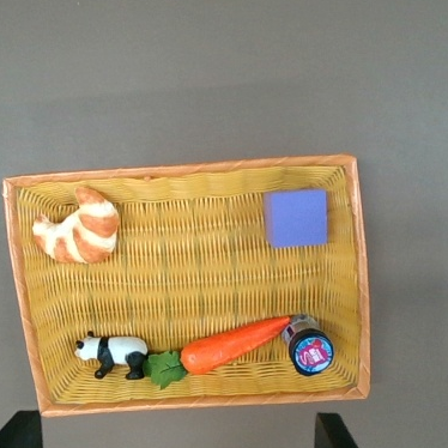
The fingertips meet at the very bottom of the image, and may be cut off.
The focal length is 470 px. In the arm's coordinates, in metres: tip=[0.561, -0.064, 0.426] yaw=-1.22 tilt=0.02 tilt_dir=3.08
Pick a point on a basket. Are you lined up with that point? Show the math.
Basket: at (194, 271)
Going straight down, the gripper lands at: (203, 276)
Gap right in the image: about -0.011 m
Gap up in the image: about 0.008 m
Image right, in the arm's axes = (cos(yaw), sin(yaw)) = (cos(-1.22), sin(-1.22)) = (0.344, -0.939)
Image up, in the arm's axes = (-sin(yaw), cos(yaw)) = (0.939, 0.344)
Move = gap right * image right + gap up * image up = -0.011 * (0.344, -0.939) + 0.008 * (0.939, 0.344) = (0.004, 0.013) m
Goal = tip + move = (0.561, -0.064) + (0.004, 0.013) = (0.565, -0.051) m
Distance to move = sqrt(0.004^2 + 0.013^2) = 0.014 m
Lined up (within 0.02 m)? 0.014 < 0.02, so yes
